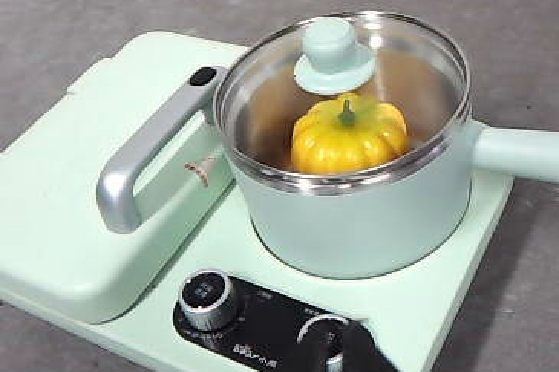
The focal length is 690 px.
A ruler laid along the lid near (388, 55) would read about 6.1 inches.
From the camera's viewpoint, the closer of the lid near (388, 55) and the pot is the pot.
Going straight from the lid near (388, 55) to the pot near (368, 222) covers 5.0 inches.
